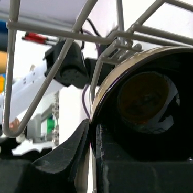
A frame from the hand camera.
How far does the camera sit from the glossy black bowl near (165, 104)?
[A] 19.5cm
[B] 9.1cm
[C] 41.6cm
[A]

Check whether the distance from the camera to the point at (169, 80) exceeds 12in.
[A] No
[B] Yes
[A]

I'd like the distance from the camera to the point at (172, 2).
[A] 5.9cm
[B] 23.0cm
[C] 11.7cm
[C]

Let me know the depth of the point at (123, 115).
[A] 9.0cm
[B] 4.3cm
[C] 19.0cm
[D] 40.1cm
[C]

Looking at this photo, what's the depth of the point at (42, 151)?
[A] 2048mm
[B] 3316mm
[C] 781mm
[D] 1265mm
[D]

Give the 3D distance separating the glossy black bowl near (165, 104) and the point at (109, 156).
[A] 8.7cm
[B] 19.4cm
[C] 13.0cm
[C]

